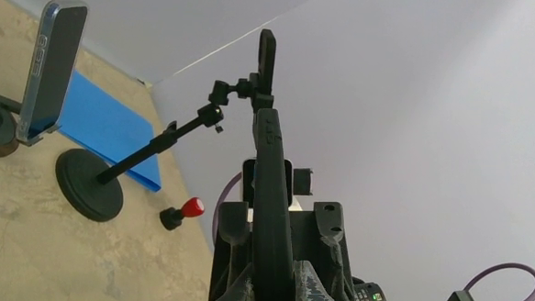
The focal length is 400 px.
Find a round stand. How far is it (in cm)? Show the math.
Location: (95, 198)
Edges: (67, 151), (111, 219)
Size in pixels = √((111 − 67)² + (219 − 151)²) = 81 px
Real size ≈ 10.8 cm
Distance = focal length × real size / size in pixels = 400 × 10.8 / 81 = 53.3 cm
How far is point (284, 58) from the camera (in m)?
0.924
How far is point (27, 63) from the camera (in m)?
0.553
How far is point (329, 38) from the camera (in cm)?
90.4
